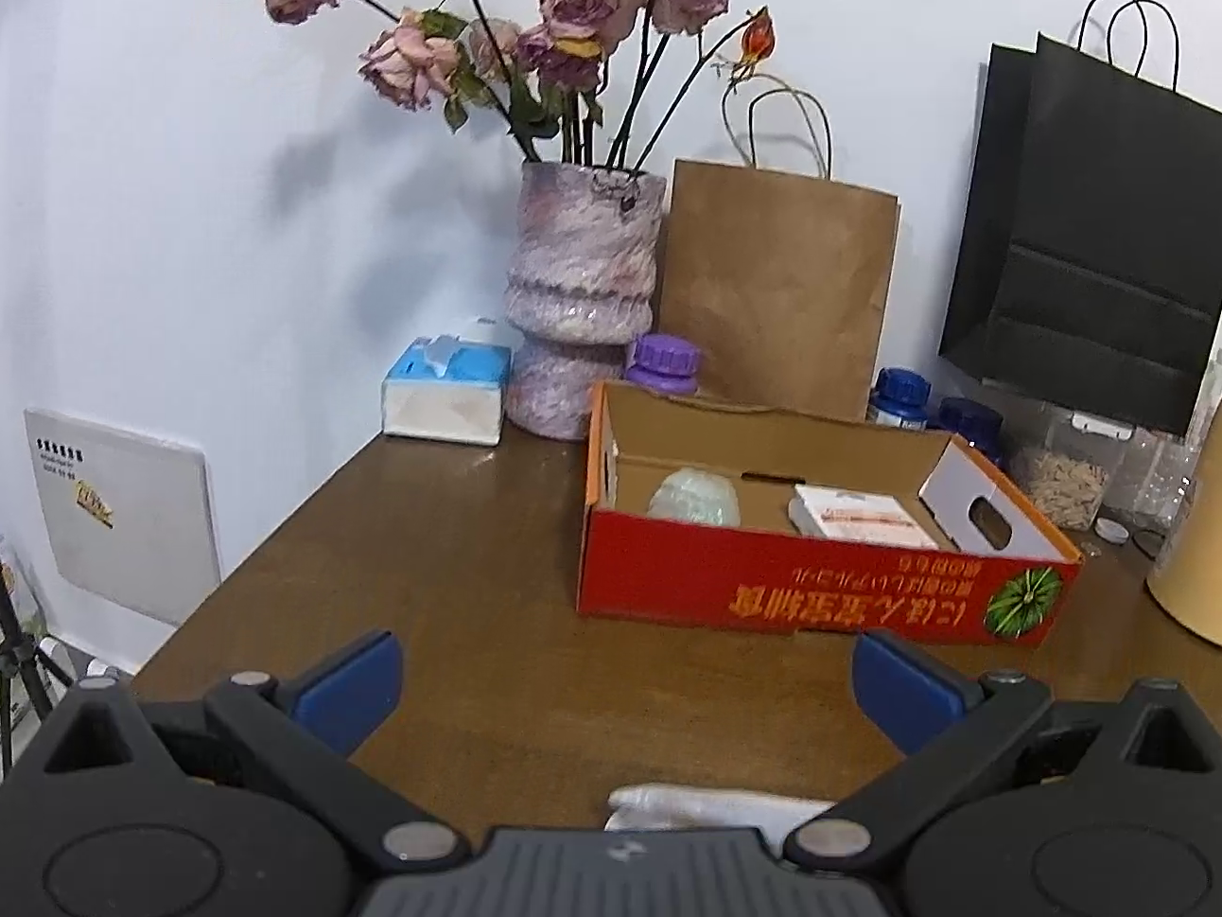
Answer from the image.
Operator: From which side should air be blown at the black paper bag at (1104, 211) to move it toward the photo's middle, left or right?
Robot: Right.
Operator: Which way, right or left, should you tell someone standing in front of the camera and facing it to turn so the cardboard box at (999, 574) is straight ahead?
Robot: Left.
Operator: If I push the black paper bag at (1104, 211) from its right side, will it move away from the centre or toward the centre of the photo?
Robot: Toward the centre.
